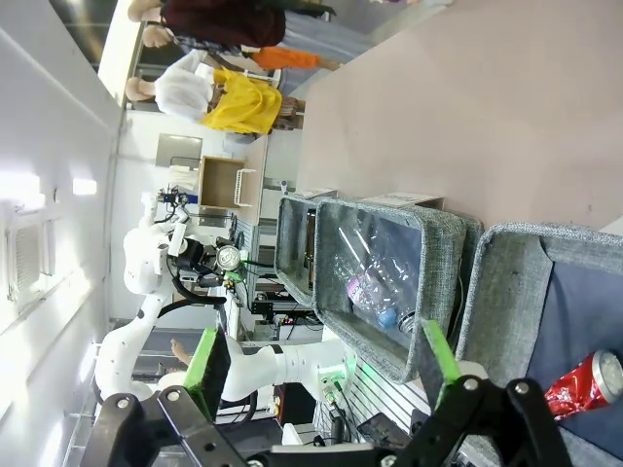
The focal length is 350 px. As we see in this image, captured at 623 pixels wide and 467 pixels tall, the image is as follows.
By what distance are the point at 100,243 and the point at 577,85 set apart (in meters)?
5.44

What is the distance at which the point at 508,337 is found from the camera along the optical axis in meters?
0.34

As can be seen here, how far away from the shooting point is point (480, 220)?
409 mm

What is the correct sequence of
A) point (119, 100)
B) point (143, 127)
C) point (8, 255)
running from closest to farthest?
point (8, 255)
point (119, 100)
point (143, 127)

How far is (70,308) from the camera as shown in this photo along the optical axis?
3.25m

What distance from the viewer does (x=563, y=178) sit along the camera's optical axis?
29.5cm

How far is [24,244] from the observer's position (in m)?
2.17

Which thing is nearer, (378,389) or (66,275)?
(378,389)

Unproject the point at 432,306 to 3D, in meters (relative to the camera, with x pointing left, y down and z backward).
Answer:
(-0.141, 0.079, -0.394)

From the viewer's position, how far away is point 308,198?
31.07 inches

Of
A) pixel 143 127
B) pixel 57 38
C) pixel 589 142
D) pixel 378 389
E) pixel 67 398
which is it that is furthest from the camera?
pixel 143 127

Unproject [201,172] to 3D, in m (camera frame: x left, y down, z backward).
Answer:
(0.868, -0.524, -2.636)

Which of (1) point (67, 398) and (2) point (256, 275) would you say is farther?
(1) point (67, 398)

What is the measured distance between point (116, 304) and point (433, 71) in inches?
228.72

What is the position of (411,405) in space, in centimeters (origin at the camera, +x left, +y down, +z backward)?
(-21.8, 36.5, -70.2)

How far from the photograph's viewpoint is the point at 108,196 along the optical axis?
189.45 inches

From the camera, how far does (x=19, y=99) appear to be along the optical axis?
5.877ft

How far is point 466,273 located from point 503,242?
0.11m

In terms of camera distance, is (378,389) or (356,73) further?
(378,389)

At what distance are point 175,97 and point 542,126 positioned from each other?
2.38 meters

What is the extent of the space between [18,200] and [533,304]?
3.03 metres

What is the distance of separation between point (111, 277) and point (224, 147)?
9.397ft

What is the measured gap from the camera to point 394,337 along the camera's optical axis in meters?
0.54
